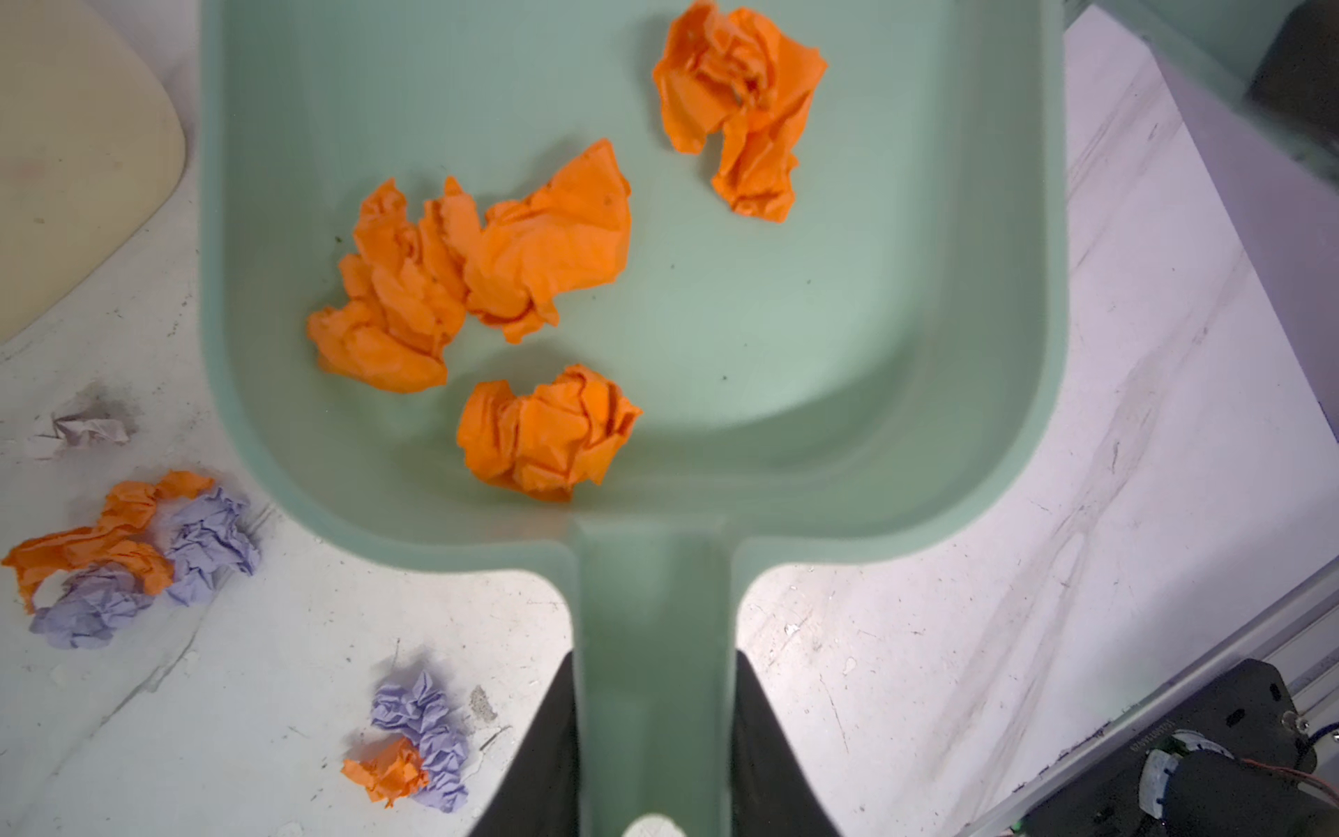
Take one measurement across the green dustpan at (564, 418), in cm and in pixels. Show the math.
Actual size ~ 12.3 cm
Endpoints: (222, 418), (1047, 418)
Size in the image = 1047 - 222 = 825 px
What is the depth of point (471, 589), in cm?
25.1
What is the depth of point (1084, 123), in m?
0.336
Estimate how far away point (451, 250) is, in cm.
9.4
